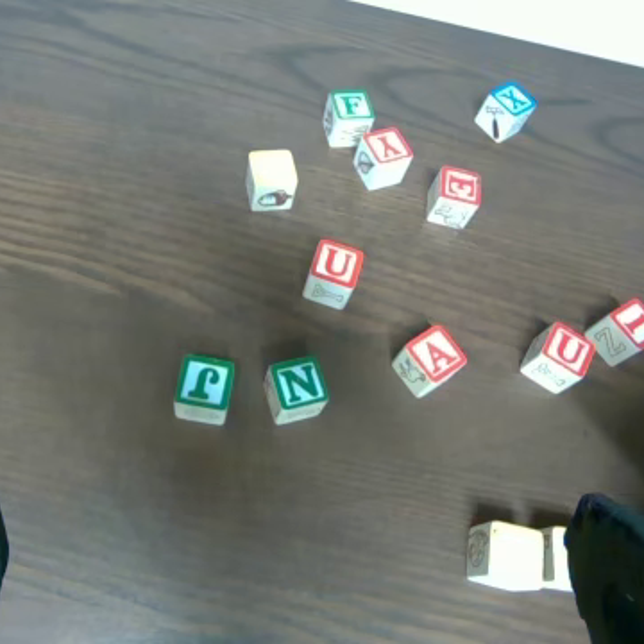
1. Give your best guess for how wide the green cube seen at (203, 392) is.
~30 mm
